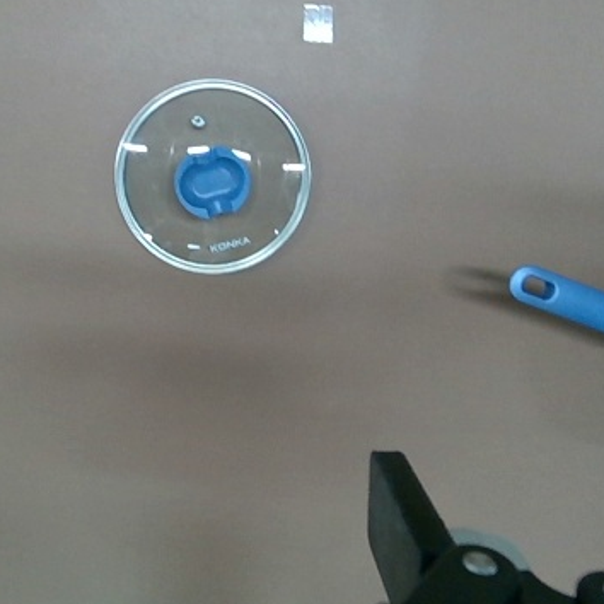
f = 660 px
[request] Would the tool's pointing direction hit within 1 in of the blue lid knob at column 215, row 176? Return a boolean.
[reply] False
